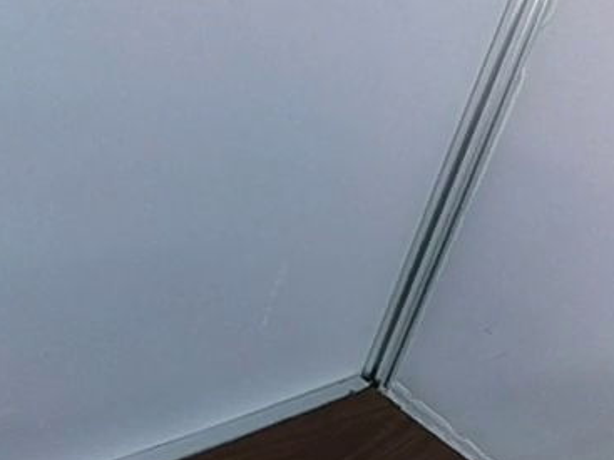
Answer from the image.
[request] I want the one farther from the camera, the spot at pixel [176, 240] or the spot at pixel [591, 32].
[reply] the spot at pixel [591, 32]
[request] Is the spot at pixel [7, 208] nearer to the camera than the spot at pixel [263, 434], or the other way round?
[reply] the spot at pixel [7, 208]
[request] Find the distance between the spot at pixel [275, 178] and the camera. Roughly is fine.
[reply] 437 mm
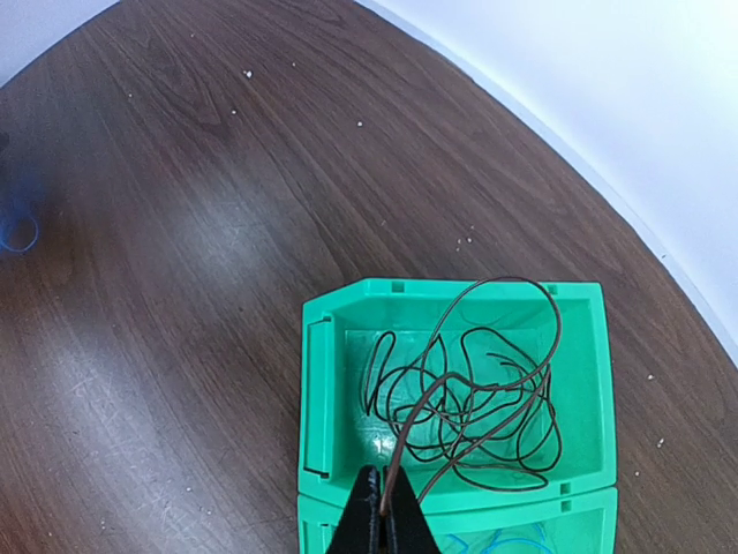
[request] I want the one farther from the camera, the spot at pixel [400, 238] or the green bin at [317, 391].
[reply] the spot at pixel [400, 238]
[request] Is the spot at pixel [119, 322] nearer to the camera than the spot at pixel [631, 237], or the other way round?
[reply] the spot at pixel [119, 322]
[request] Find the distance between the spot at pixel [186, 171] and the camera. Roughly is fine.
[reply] 313 mm
